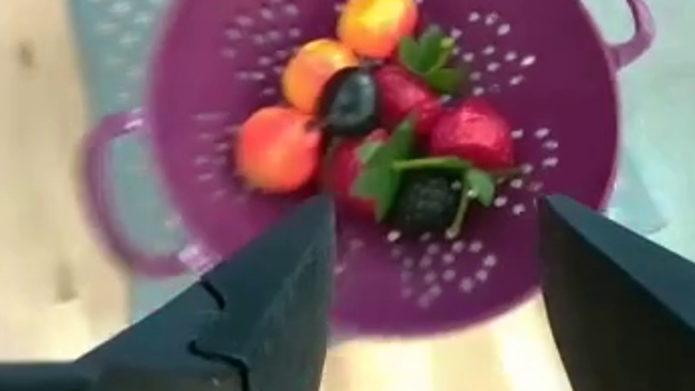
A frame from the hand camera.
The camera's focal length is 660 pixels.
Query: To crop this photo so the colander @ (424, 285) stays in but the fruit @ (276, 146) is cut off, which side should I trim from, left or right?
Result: Left
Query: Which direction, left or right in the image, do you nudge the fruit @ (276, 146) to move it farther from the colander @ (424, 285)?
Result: Left
